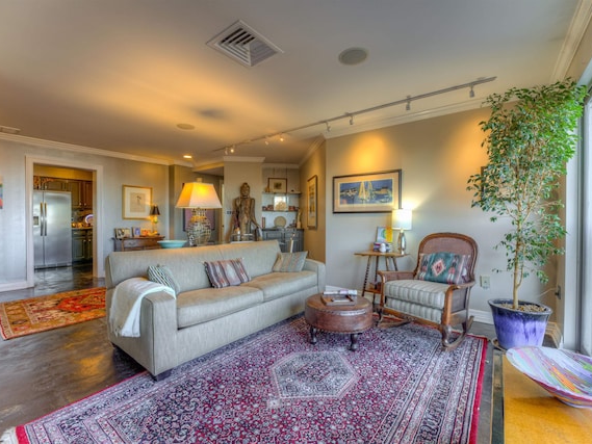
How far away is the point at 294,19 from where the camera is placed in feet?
6.09

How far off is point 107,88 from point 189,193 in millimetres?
1419

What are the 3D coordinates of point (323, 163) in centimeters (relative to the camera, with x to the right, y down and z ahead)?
(46, -100, 469)

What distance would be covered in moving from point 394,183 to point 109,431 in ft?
12.2

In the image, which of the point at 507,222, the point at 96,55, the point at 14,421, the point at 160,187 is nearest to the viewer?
the point at 14,421

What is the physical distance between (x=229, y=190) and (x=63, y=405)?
4.58m

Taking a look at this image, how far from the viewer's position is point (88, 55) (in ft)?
7.32

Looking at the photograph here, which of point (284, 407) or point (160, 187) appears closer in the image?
point (284, 407)

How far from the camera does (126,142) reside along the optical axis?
15.9 feet

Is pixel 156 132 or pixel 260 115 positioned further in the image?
pixel 156 132

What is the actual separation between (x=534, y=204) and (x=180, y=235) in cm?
633

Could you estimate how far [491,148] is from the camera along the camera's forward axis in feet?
7.80

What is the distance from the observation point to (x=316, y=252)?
16.4ft

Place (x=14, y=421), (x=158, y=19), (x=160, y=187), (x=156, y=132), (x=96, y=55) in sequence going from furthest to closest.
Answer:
(x=160, y=187)
(x=156, y=132)
(x=96, y=55)
(x=158, y=19)
(x=14, y=421)

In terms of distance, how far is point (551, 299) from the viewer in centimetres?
292

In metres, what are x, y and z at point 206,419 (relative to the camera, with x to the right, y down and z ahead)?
(-0.50, 1.11, 1.51)

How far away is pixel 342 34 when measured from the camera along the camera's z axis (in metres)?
2.02

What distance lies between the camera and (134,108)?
131 inches

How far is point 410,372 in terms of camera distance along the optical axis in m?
2.04

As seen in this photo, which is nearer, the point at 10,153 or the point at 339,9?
the point at 339,9

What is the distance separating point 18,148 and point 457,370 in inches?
266

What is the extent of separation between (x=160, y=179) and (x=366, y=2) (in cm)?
584

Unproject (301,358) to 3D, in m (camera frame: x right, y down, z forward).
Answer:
(0.04, 1.12, 2.22)
